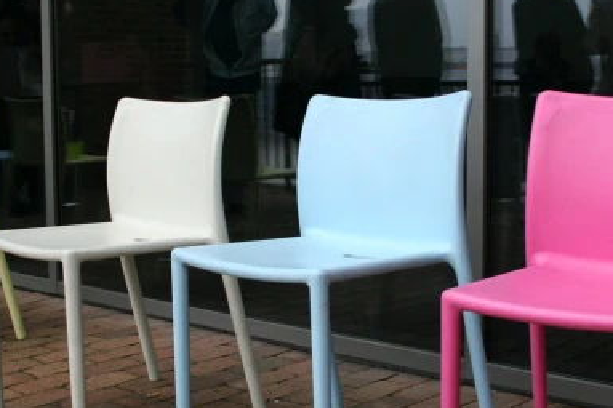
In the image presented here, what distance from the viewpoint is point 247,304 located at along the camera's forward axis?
3935 mm

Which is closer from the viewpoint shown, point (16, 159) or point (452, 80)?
point (452, 80)

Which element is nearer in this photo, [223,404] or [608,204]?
[608,204]

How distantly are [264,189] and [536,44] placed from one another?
1177 millimetres

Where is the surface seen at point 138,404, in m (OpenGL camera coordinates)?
(-0.48, -0.57, -3.12)

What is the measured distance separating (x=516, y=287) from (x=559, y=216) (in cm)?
31

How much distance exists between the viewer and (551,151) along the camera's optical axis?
2.38 meters

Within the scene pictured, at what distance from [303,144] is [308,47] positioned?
32.6 inches

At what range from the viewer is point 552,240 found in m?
2.39

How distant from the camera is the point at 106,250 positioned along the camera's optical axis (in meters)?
2.71

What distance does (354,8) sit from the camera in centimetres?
348

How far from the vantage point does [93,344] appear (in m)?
3.83

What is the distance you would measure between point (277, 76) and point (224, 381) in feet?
3.50

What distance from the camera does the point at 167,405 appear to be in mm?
3099

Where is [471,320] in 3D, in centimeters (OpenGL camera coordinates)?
(38, -27, -253)

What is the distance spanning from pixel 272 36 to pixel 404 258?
4.92ft

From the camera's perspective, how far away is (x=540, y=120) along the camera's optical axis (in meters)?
2.39

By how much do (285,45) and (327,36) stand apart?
19 centimetres

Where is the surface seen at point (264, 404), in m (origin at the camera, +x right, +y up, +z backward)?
(-0.12, -0.56, -3.05)

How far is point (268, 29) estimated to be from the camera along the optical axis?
377 cm

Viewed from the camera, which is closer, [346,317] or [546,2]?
[546,2]

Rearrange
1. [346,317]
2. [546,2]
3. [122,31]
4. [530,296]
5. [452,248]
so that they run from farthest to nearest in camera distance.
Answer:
[122,31], [346,317], [546,2], [452,248], [530,296]

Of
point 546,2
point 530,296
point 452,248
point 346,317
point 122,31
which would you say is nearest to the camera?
point 530,296
